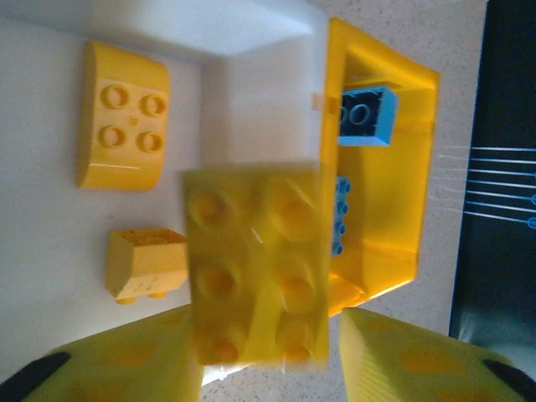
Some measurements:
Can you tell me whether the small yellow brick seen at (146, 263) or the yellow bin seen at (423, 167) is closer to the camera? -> The small yellow brick.
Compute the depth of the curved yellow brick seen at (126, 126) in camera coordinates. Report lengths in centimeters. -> Approx. 13.4cm.
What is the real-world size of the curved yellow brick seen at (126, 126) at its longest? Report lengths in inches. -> Approx. 2.3in.
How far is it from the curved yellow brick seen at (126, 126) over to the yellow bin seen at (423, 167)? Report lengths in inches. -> Approx. 7.1in.
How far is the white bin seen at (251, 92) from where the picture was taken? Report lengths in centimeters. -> Approx. 15.0cm.
